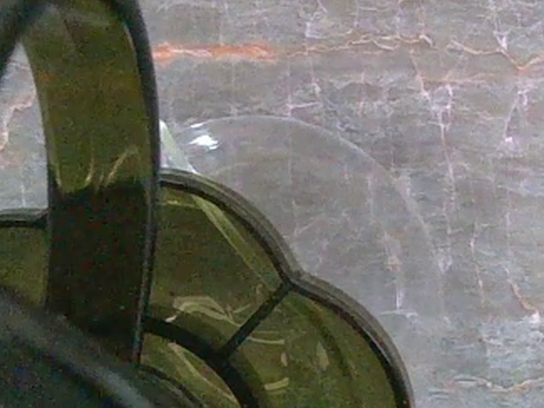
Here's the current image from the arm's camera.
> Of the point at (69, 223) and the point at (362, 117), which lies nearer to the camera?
The point at (69, 223)
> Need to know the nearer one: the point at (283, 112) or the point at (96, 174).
The point at (96, 174)
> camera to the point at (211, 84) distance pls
8.7in
